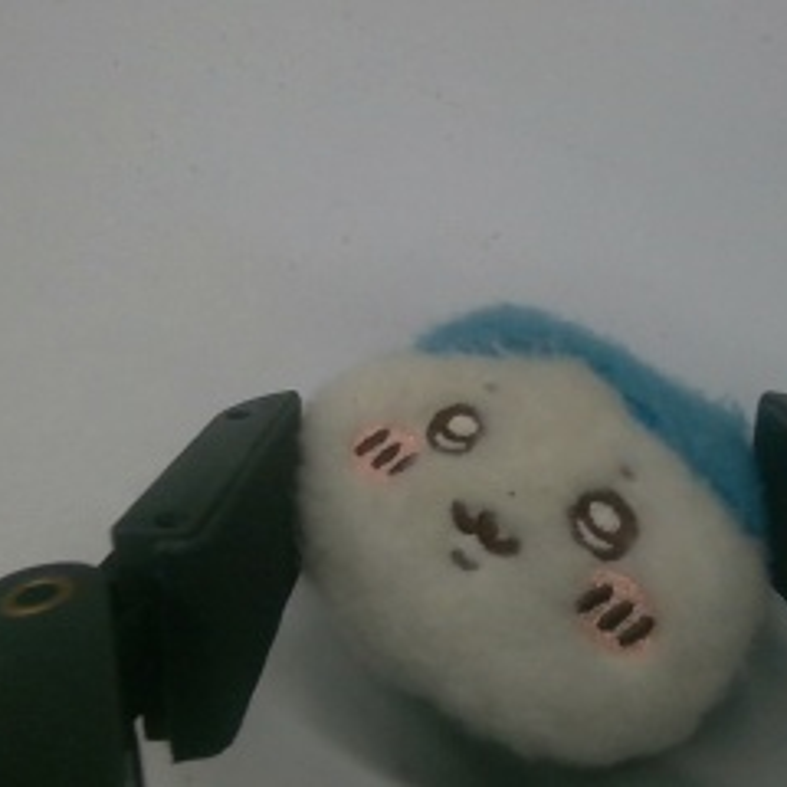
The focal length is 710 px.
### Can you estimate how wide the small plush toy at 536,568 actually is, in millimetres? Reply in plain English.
In reality, the small plush toy at 536,568 is 58 millimetres wide.

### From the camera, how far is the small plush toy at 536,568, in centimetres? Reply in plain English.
The distance from the camera to the small plush toy at 536,568 is 7.4 centimetres.

